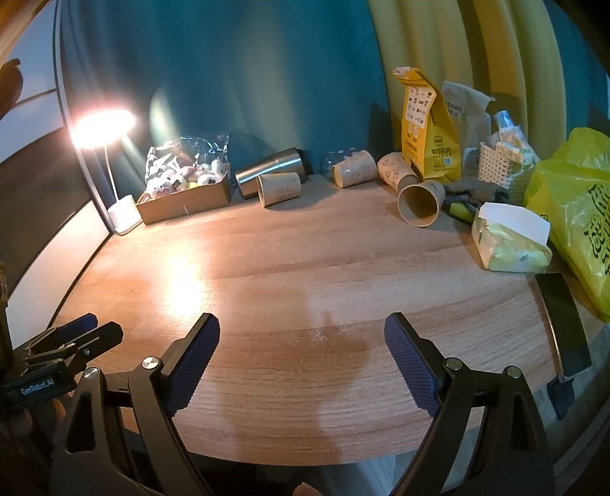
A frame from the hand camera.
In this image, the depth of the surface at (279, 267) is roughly 33.9 cm.
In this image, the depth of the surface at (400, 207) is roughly 37.5 cm.
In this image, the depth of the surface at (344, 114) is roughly 51.0 cm.
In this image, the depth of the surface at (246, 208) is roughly 49.9 cm.
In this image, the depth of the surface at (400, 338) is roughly 9.5 cm.
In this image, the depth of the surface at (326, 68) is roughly 43.5 cm.
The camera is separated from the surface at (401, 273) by 29.3 cm.
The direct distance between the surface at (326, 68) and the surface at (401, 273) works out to 47.9 cm.
